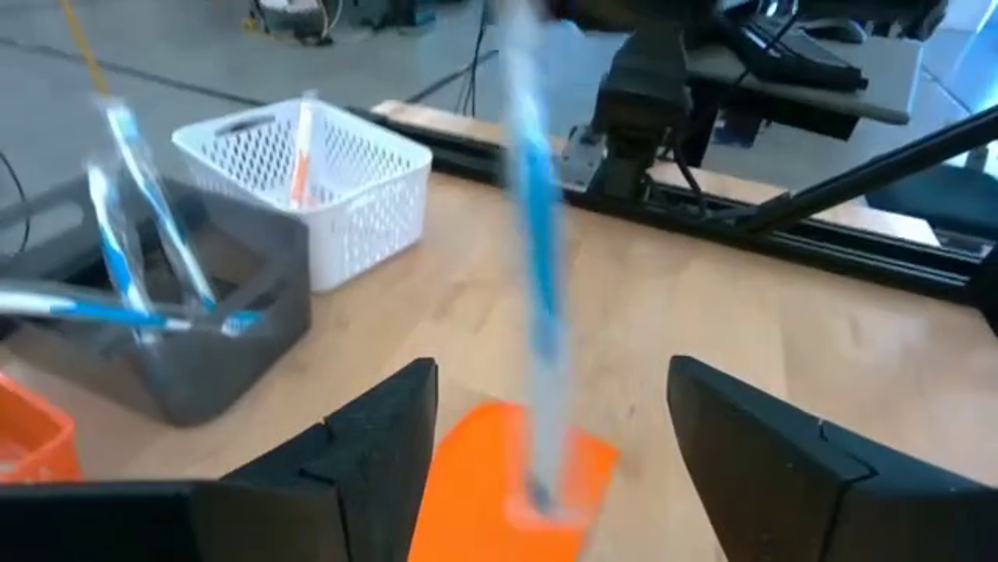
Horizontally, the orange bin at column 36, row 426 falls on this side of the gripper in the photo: left
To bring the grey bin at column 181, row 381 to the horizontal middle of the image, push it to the right.
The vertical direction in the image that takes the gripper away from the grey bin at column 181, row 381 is up.
